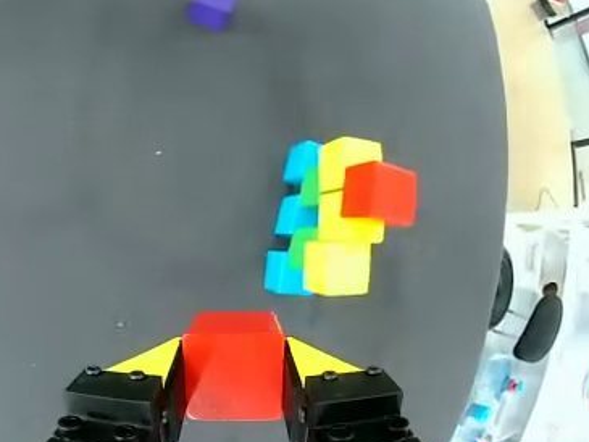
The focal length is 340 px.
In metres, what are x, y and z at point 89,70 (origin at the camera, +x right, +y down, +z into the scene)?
(-0.152, -0.117, 0.208)

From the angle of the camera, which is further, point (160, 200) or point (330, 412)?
point (160, 200)

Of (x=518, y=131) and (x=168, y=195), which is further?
(x=518, y=131)

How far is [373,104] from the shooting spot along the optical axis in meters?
0.315

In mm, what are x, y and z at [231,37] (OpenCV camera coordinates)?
(-49, -156, 257)

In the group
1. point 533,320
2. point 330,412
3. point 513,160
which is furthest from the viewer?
point 513,160

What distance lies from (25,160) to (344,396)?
0.249 meters

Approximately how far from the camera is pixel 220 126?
250mm

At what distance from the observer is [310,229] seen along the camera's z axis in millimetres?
232

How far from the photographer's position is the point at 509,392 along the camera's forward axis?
104.2cm

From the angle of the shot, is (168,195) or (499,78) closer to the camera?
(168,195)

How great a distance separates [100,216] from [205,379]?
16.5 cm

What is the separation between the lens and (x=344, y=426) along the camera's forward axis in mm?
70

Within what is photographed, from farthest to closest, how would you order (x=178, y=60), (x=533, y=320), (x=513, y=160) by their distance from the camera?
1. (x=513, y=160)
2. (x=533, y=320)
3. (x=178, y=60)

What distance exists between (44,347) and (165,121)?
7.63 inches

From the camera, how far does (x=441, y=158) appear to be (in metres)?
0.351

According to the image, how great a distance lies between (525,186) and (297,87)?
2.061 metres

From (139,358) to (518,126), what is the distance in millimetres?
2347

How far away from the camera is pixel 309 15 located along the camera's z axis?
0.961 feet

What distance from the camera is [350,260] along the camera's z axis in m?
0.189

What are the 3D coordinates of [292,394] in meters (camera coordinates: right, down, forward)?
(0.001, 0.049, 0.088)

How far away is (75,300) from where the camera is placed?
200 mm

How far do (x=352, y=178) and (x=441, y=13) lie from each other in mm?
381
